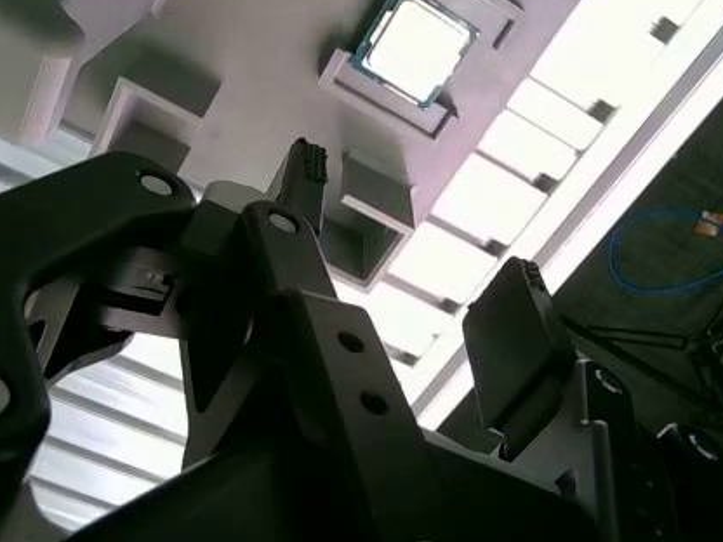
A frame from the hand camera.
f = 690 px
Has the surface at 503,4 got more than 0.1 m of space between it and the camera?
Yes
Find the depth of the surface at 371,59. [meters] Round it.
Maybe 0.27 m.
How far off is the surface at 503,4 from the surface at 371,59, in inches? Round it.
Estimated: 2 in.
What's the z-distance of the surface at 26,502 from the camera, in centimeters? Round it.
Roughly 7 cm.
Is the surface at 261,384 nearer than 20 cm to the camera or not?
Yes
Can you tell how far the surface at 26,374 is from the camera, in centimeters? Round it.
Depth: 7 cm.
